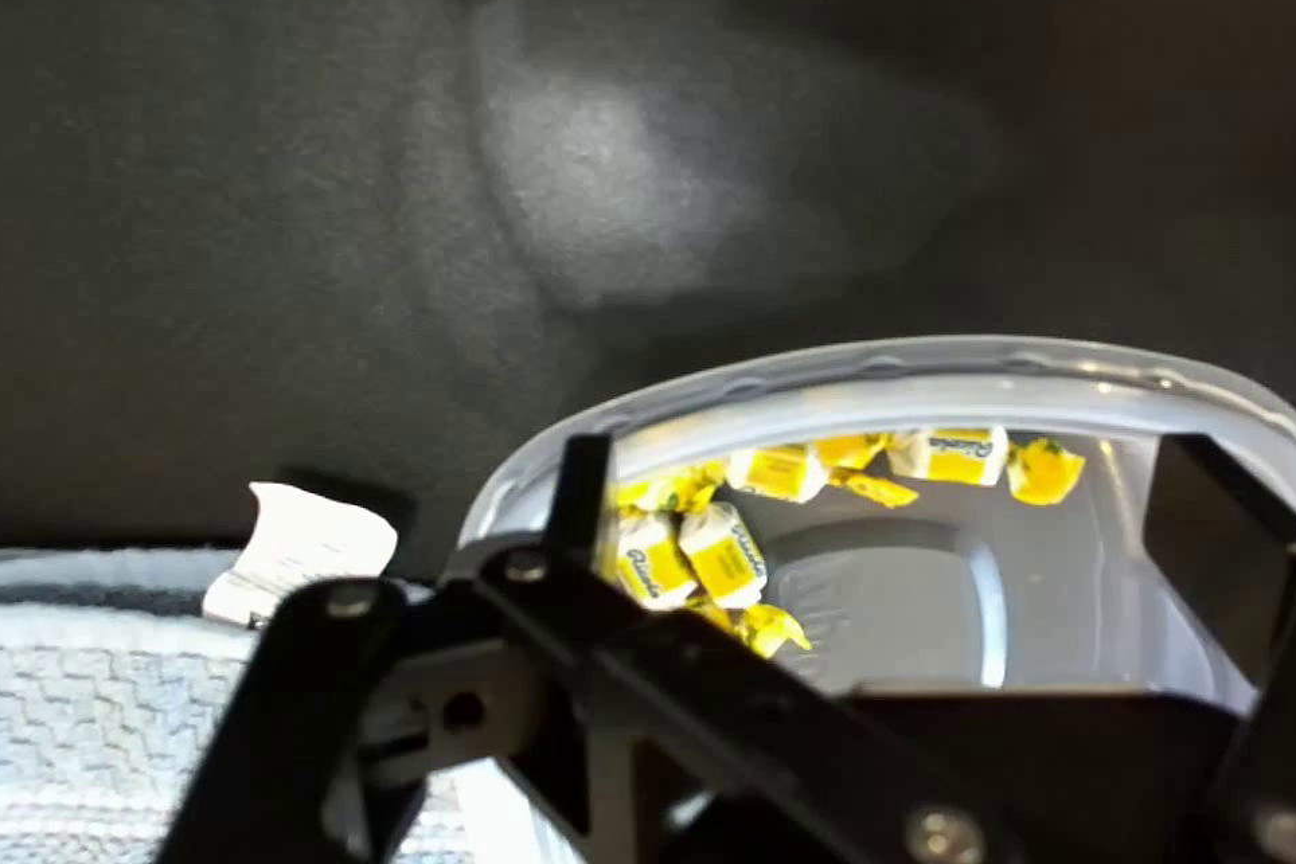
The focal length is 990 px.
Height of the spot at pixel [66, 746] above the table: 19 millimeters
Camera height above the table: 215 millimeters
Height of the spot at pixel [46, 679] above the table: 21 millimeters
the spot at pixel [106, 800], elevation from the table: 17 millimeters
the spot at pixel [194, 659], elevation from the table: 19 millimeters
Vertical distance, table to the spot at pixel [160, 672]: 20 millimeters
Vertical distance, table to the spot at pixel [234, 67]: 0 millimeters
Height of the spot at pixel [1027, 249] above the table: 0 millimeters
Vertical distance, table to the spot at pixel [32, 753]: 19 millimeters
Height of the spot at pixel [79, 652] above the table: 21 millimeters
